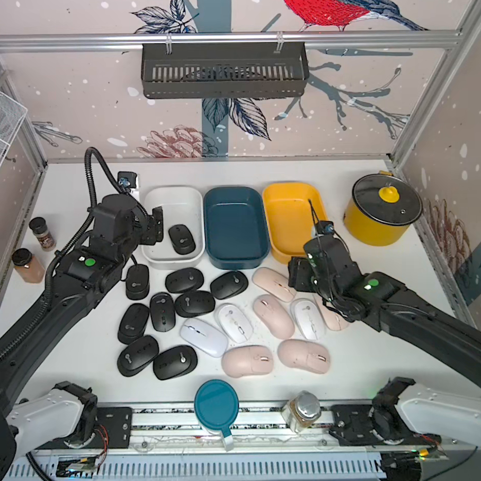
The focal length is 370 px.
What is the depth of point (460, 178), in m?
0.941
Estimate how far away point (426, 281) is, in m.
0.957
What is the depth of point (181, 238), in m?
0.997
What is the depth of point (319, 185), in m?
1.152
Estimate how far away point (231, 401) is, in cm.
70.8
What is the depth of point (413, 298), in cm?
56.5
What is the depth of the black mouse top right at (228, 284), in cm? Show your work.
Actual size ≈ 10.1 cm
Edge pixels: (209, 291), (248, 278)
Size in pixels = √((248 − 209)² + (291 − 278)²) = 41 px
Depth = focal length × actual size ÷ size in pixels = 370 × 10.1 ÷ 41 = 91.1 cm
